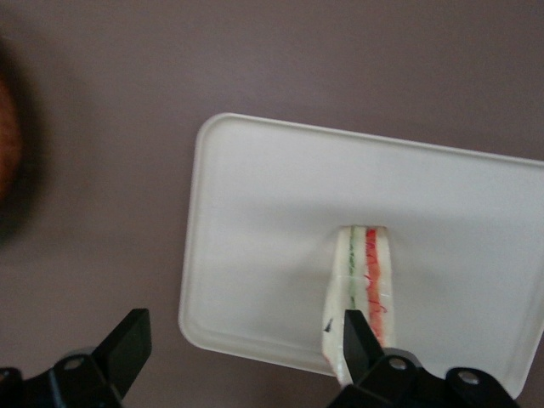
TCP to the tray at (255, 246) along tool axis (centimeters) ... 19.6
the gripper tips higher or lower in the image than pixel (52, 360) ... higher
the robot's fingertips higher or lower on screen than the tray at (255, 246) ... lower
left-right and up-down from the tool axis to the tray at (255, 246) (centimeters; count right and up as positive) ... -0.7, -2.2
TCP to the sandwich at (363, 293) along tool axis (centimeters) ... 12.8
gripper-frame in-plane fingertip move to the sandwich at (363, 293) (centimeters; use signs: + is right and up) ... +9.3, -4.7
